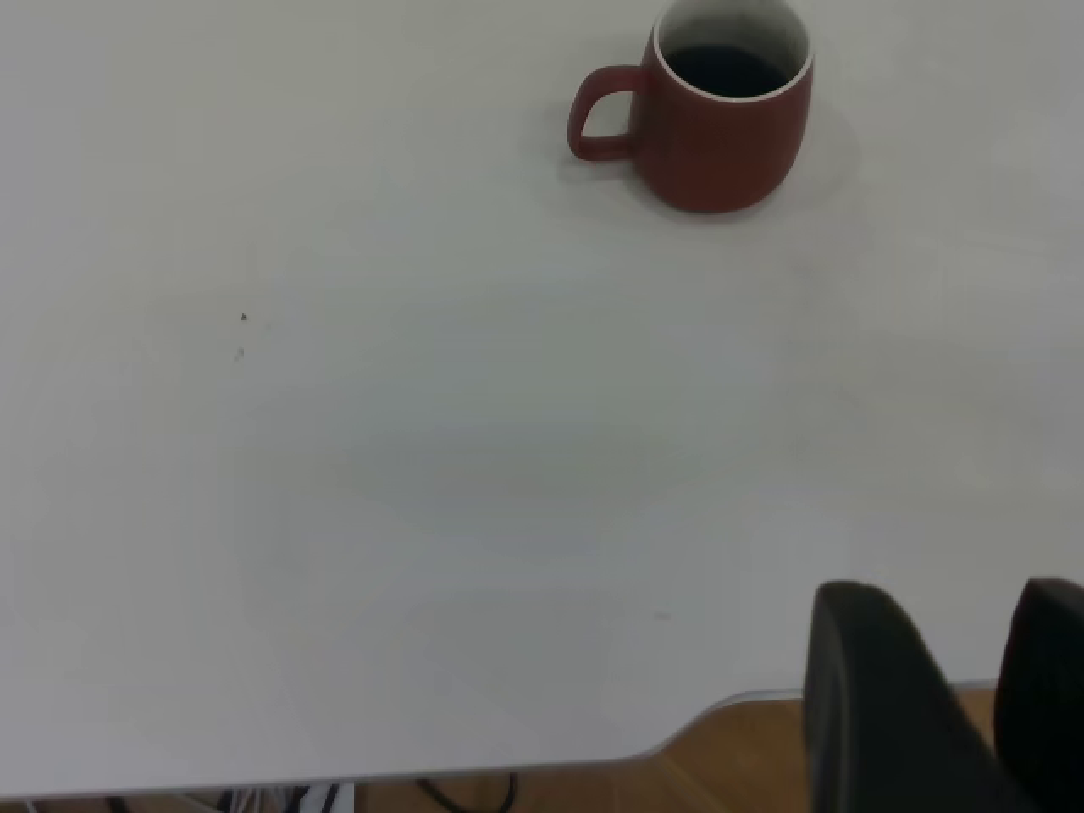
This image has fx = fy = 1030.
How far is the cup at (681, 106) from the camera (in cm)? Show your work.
Physical span ≈ 12.0 cm
Edges: (573, 106), (808, 106)
Span in the image = 808 - 573 = 235 px
Distance = focal length * physical span / span in the image = 1030 * 12.0 / 235 = 52.6 cm
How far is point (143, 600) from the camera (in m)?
0.489
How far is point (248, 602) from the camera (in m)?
0.487
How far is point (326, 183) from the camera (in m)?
0.593
